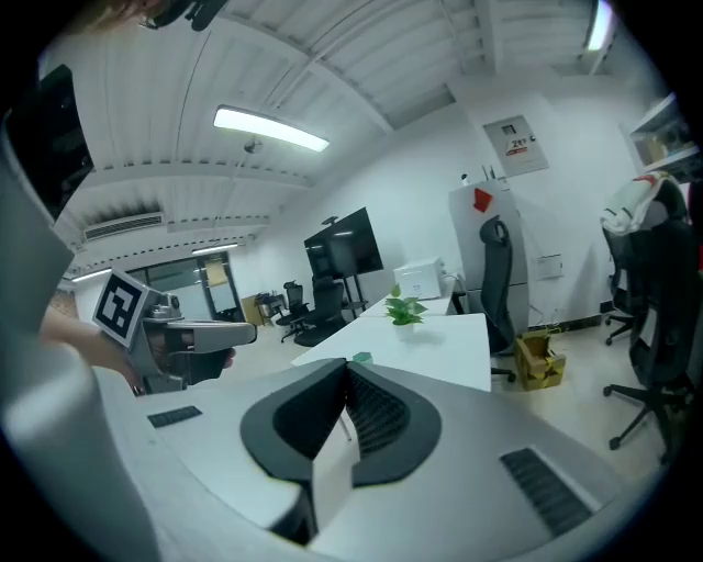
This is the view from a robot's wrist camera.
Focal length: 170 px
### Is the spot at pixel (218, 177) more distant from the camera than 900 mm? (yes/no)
yes

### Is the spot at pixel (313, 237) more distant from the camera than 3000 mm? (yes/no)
no

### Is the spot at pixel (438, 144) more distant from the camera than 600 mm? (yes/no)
yes

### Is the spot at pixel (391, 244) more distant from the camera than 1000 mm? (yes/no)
yes

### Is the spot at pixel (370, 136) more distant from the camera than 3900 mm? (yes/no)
no

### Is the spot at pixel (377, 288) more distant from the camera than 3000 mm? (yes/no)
no

